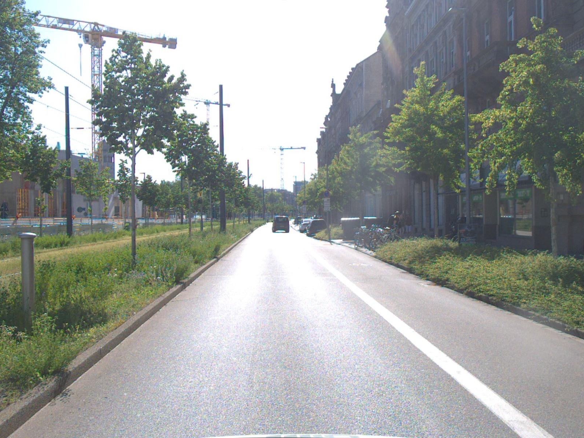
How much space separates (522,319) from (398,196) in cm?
4209

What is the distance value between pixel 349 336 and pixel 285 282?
6.94 metres

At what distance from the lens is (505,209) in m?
27.9

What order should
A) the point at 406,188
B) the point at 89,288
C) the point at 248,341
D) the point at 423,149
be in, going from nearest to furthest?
1. the point at 248,341
2. the point at 89,288
3. the point at 423,149
4. the point at 406,188

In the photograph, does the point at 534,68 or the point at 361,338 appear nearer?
the point at 361,338

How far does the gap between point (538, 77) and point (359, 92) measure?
200 ft

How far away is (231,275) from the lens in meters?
16.0

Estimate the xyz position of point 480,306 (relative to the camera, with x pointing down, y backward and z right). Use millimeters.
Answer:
(1565, -11124, 3523)

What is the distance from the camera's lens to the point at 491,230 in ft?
99.7

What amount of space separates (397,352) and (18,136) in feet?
165

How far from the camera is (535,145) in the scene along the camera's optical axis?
1363 cm

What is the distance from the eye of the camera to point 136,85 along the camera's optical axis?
13.2 m

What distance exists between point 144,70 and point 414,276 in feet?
29.7

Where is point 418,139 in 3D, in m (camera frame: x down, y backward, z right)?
(-3.16, -24.73, 5.31)

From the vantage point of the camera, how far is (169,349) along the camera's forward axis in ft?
23.1

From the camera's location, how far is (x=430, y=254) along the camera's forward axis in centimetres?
1826

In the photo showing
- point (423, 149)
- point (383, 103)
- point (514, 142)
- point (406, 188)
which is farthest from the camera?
point (383, 103)

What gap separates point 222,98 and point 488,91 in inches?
689

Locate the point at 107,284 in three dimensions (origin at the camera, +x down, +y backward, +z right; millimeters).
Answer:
(1111, -10378, -3266)

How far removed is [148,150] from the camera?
1383 centimetres

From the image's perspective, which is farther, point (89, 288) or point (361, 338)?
point (89, 288)

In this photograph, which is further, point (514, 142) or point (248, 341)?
point (514, 142)

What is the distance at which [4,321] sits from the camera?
7.45 meters
